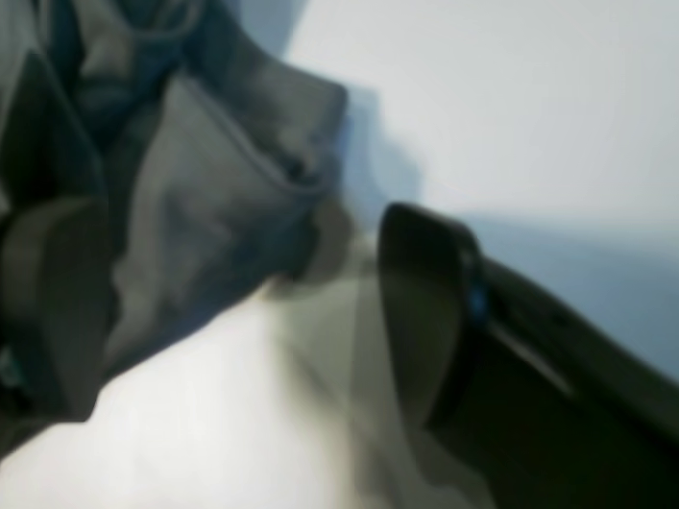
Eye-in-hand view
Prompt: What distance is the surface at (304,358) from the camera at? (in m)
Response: 0.133m

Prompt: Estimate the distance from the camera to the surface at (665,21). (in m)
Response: 0.134m

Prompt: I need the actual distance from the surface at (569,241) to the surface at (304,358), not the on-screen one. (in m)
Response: 0.064m

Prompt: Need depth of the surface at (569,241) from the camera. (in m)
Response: 0.125m

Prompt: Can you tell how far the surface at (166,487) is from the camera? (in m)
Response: 0.133m

